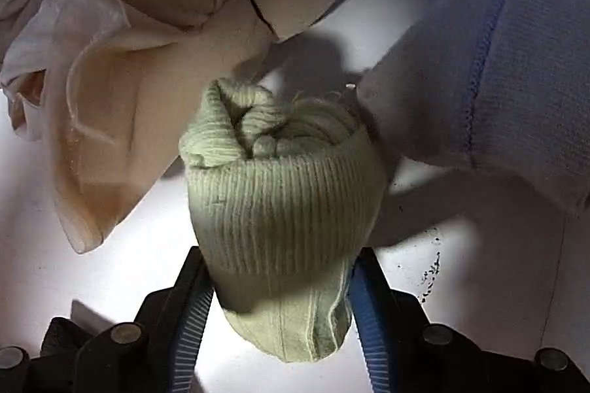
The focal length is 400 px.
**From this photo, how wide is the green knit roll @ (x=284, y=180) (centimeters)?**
4.6 centimeters

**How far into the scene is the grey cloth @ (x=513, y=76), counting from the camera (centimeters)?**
9.4 centimeters

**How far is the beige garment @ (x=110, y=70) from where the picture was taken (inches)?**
4.2 inches

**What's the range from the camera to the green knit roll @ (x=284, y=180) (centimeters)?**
9.1 centimeters

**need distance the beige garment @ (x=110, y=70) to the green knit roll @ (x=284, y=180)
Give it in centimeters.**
6.1 centimeters

